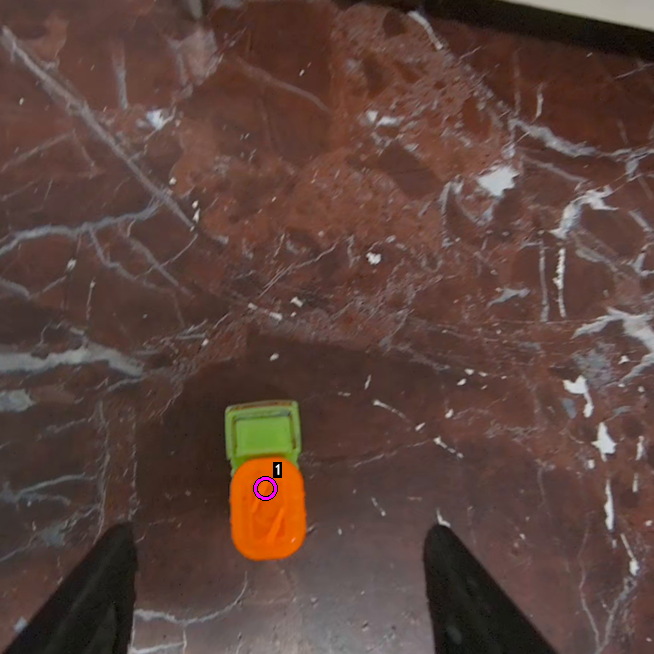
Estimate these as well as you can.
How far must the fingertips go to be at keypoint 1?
6cm
